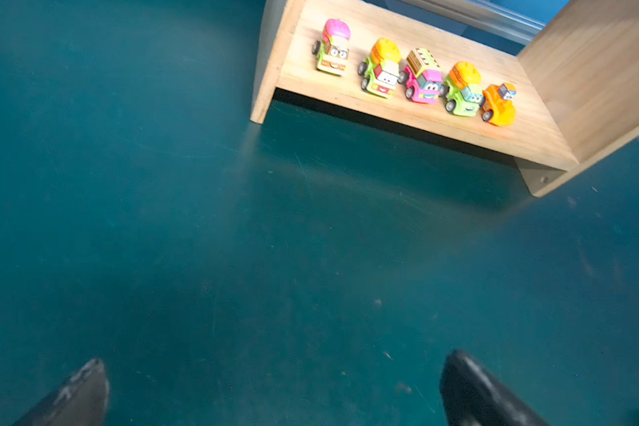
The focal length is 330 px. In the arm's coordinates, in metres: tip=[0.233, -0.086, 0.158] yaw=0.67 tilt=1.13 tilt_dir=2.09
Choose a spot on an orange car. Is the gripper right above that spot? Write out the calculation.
Orange car: pixel (496, 105)
Spot straight below the gripper: (201, 414)
Gap right in the image ≈ 0.278 m
Gap up in the image ≈ 0.258 m
Image right, in the arm's axes = (cos(yaw), sin(yaw)) = (cos(0.67), sin(0.67)) = (0.784, 0.621)
Image up, in the arm's axes = (-sin(yaw), cos(yaw)) = (-0.621, 0.784)
Move = gap right × image right + gap up × image up = 0.278 × (0.784, 0.621) + 0.258 × (-0.621, 0.784) = (0.058, 0.375) m
New position = tip + move = (0.233, -0.086) + (0.058, 0.375) = (0.291, 0.289) m
Distance to move = √(0.058² + 0.375²) = 0.379 m
Lined up (within 0.02 m)? 0.379 ≥ 0.02, so no
